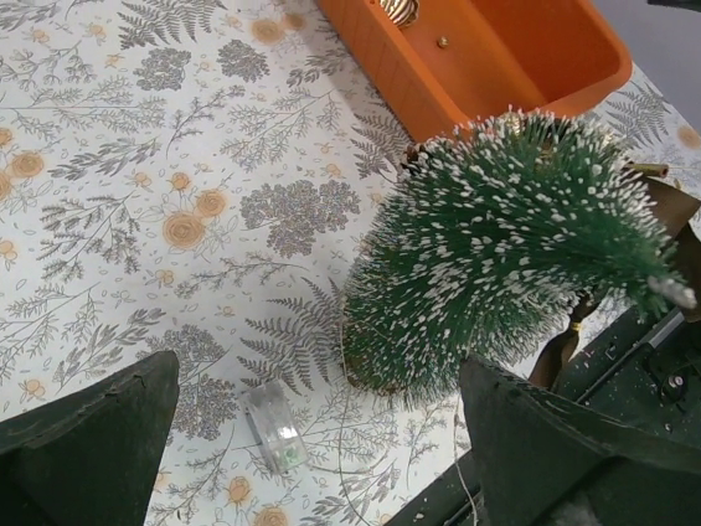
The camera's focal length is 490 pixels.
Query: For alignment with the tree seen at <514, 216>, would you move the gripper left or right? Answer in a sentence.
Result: With the gripper as reference, the tree seen at <514, 216> sits to the right.
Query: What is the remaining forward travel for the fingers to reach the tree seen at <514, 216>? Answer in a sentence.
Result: The forward offset of the tree seen at <514, 216> from the gripper's fingertips along the gripper's pointing direction is 5.6 centimeters.
